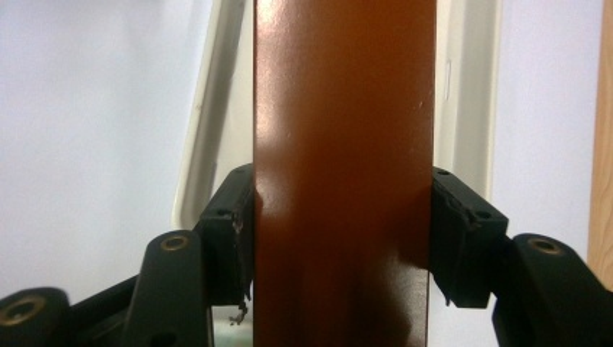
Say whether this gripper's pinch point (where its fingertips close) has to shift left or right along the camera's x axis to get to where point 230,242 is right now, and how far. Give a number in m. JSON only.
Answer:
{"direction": "left", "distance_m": 0.024}

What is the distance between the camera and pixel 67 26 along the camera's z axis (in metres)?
0.197

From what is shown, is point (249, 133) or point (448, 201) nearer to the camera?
point (448, 201)

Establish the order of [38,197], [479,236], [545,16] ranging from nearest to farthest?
[479,236] < [38,197] < [545,16]

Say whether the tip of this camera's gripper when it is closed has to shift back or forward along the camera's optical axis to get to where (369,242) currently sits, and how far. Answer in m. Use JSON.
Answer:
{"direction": "back", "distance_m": 0.036}

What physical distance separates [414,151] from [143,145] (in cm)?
18.4

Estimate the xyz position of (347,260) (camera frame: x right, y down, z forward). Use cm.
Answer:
(1.0, 2.1, 7.6)

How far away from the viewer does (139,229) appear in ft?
0.655

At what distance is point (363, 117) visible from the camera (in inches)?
2.96

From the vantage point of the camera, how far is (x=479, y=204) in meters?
0.070

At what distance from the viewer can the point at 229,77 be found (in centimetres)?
21.9

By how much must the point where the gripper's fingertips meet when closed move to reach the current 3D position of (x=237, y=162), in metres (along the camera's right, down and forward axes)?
(-0.056, -0.014, 0.104)

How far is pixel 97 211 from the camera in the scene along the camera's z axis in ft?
0.639

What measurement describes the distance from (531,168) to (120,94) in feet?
1.104

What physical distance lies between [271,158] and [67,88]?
0.190 m

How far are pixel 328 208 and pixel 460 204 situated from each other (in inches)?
1.17

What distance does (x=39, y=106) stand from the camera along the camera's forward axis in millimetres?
191

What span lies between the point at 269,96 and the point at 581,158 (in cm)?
34.9

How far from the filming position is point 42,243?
0.187 m

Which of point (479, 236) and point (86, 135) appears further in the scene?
point (86, 135)

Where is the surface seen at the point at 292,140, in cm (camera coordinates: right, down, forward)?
(-0.3, -0.8, 7.6)

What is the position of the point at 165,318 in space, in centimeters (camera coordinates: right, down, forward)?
(-2.0, 2.0, 4.4)

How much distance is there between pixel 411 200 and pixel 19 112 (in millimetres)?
232

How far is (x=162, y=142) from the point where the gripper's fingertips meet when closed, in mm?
142

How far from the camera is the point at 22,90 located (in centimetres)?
18.9

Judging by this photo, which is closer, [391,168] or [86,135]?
[391,168]

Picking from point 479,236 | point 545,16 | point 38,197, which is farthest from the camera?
point 545,16
